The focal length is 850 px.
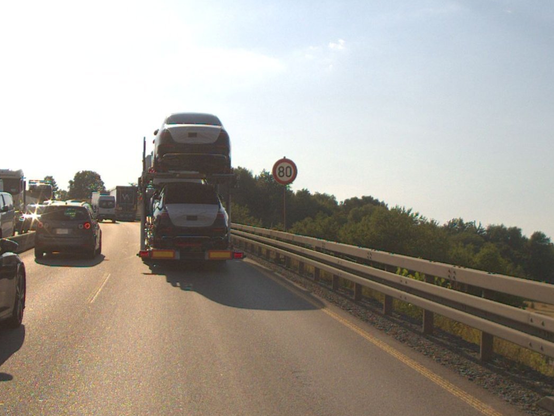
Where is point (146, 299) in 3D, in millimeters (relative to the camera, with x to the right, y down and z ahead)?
(-2153, 1446, 13915)

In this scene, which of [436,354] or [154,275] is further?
[154,275]

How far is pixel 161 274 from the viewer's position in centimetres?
1925

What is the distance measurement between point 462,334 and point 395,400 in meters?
5.44

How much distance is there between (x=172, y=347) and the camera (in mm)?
9368

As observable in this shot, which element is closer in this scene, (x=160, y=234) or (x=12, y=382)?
(x=12, y=382)

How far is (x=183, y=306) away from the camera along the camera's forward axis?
13.3 meters

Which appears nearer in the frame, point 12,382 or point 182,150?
point 12,382

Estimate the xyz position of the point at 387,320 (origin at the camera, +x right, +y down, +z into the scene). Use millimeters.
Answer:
(1545, 1512, 12209)

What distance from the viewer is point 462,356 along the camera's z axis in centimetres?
940

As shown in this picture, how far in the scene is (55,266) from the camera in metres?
20.5

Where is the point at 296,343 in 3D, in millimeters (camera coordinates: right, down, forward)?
(221, 1498, 9996)

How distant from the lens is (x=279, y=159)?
25263 millimetres

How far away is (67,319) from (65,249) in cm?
1243

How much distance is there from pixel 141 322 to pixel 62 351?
7.72 ft

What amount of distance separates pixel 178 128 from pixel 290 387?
1313 centimetres

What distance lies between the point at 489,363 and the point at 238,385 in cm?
289

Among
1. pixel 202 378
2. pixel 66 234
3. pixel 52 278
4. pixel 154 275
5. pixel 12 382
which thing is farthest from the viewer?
pixel 66 234

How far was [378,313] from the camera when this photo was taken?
1312 centimetres

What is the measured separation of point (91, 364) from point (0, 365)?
866 mm

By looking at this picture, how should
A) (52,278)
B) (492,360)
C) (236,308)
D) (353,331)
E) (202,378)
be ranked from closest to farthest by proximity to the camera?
1. (202,378)
2. (492,360)
3. (353,331)
4. (236,308)
5. (52,278)

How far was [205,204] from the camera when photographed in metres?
20.2

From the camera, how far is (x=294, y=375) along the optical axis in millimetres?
7975
